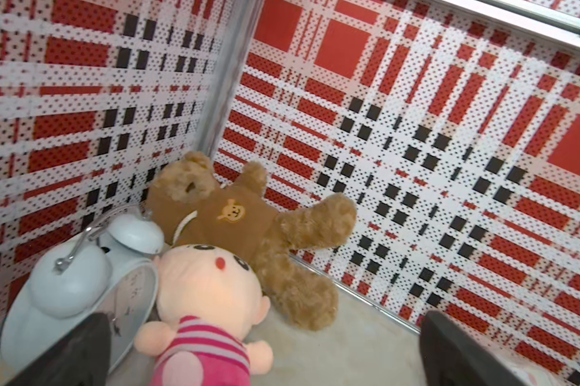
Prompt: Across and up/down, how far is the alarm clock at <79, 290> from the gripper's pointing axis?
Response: It's 123 mm left and 89 mm down in the gripper's frame.

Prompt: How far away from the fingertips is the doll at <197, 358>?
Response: Around 197 mm, I'd say.

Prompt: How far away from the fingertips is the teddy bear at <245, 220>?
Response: Around 353 mm, I'd say.

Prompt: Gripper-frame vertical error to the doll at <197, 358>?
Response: The gripper's vertical error to the doll at <197, 358>, expressed in its own frame, is 166 mm down.

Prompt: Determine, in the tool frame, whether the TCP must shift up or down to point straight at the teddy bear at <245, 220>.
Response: For pointing at the teddy bear at <245, 220>, the required vertical shift in the gripper's own frame is down.

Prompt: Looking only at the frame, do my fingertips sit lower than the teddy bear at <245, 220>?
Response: Yes.

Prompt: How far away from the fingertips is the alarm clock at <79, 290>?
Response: Around 176 mm, I'd say.

